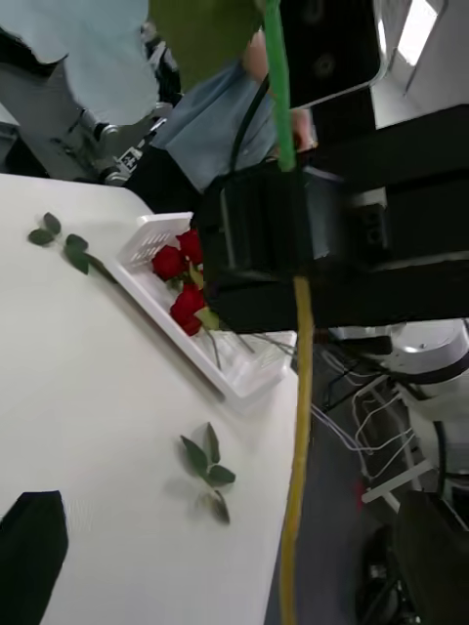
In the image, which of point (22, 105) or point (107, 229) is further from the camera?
point (22, 105)

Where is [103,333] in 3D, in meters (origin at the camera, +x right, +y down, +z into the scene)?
(-0.191, 0.031, 0.566)

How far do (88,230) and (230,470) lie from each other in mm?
502

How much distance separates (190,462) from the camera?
52.3 centimetres

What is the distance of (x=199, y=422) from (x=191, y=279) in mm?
301

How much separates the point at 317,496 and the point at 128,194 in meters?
2.016

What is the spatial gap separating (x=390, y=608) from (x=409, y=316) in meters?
2.189

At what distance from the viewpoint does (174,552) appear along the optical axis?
0.414 m

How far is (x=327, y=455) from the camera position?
2.673 metres

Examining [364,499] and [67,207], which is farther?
[364,499]

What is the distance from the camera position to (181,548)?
424 millimetres

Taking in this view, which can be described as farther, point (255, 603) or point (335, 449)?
point (335, 449)

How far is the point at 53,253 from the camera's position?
60.2 cm

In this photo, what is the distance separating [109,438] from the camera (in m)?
0.451

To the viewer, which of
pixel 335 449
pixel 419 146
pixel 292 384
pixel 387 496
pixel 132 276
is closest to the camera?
pixel 419 146

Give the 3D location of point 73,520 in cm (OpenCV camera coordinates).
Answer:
(-15.0, 19.7, 35.8)

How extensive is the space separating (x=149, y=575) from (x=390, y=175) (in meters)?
0.420

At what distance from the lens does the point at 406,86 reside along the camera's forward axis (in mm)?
4270

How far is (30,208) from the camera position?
0.639 meters

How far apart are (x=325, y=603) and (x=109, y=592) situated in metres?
1.803

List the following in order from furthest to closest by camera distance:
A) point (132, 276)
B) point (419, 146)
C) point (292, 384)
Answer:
1. point (292, 384)
2. point (132, 276)
3. point (419, 146)

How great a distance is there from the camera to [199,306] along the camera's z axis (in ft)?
2.286

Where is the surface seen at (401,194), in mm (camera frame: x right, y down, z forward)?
(53, -37, 119)
